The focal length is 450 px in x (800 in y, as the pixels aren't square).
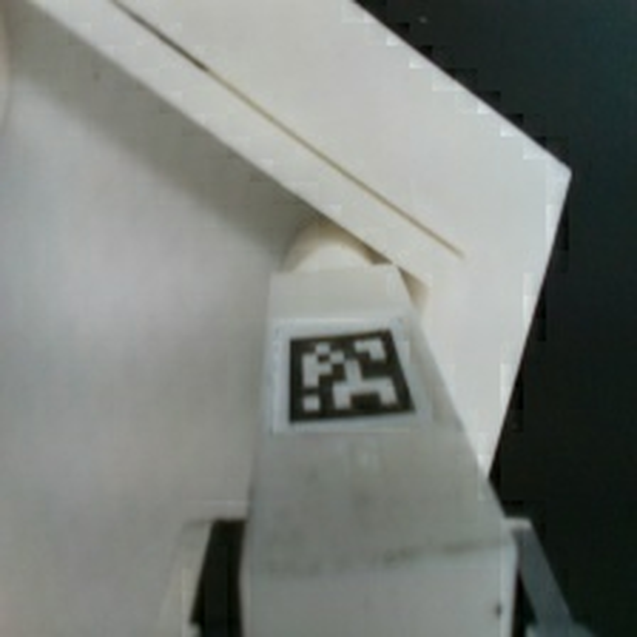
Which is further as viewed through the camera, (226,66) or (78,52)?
(78,52)

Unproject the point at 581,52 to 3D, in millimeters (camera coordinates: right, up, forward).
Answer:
(77, 44, 134)

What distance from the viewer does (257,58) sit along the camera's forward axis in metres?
0.105

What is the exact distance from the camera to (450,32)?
132 mm

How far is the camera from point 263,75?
0.106 meters

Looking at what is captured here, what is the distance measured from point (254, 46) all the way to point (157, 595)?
0.110 meters

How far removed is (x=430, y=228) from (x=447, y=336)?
0.055 feet

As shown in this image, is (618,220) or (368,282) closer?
(368,282)

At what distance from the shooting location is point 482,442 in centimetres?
12.1

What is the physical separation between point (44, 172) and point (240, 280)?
59 millimetres

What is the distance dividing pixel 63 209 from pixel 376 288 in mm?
96

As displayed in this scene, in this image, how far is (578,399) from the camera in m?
0.151

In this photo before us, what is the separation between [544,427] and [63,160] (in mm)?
159

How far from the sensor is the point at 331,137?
108 mm

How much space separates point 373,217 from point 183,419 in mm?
75

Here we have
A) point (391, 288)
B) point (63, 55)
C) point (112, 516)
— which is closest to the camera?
point (391, 288)

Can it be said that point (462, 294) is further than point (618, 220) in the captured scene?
No

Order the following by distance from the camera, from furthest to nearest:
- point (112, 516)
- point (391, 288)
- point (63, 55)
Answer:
point (112, 516) → point (63, 55) → point (391, 288)

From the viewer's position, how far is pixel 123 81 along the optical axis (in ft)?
0.425

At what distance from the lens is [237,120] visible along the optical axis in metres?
0.107

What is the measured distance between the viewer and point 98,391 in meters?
0.143

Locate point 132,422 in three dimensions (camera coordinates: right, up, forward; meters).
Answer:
(-0.062, -0.020, 0.145)

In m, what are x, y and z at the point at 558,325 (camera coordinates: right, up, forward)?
(0.077, -0.002, 0.147)
